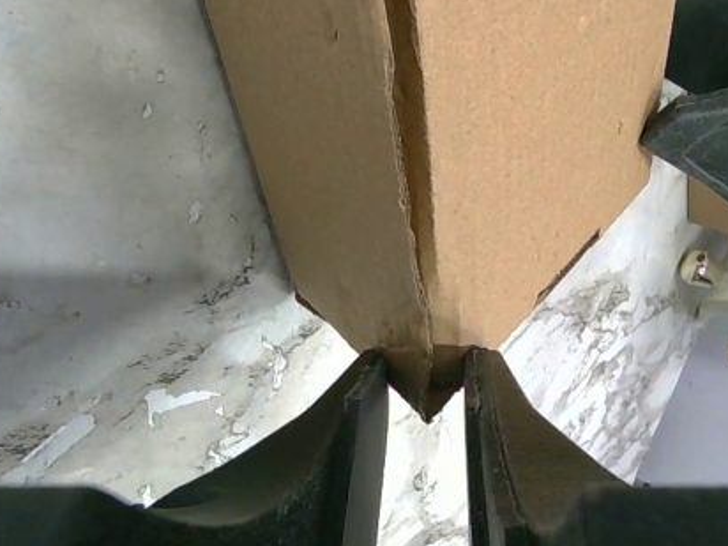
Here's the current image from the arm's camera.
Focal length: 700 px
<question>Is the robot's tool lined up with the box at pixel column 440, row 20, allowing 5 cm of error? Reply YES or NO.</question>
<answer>NO.</answer>
